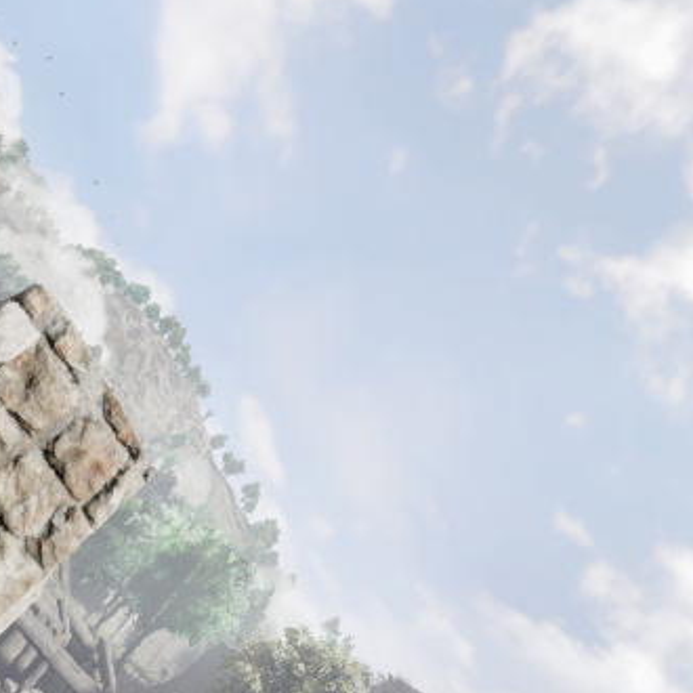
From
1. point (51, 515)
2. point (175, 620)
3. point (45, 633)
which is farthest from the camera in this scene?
point (175, 620)

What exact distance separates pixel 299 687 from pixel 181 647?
103ft

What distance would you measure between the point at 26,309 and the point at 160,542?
1254 inches

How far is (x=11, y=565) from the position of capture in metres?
3.37

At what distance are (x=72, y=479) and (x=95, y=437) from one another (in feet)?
0.82

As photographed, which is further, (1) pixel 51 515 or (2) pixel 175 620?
(2) pixel 175 620

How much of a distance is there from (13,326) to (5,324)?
44 millimetres

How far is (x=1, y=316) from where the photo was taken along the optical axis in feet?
10.5

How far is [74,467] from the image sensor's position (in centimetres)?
353

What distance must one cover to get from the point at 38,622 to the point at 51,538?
19152mm

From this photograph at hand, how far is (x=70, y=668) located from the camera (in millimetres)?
19977

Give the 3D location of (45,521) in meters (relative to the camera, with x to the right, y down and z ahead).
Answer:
(-1.63, 0.93, 3.46)

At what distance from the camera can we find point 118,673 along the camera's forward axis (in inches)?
1334

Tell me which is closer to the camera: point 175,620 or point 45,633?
point 45,633

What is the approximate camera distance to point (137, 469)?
3771mm

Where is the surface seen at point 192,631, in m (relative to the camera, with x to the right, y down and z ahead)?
(-7.19, 12.50, 30.47)

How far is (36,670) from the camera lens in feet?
63.6

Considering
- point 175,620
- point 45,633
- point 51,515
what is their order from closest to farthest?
point 51,515 → point 45,633 → point 175,620

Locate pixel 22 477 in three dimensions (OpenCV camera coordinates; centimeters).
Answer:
(-172, 69, 336)

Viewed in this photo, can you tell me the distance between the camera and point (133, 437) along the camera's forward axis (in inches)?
147

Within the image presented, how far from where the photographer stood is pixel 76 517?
357 centimetres

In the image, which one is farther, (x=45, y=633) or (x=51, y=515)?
(x=45, y=633)

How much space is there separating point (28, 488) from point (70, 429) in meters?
0.36
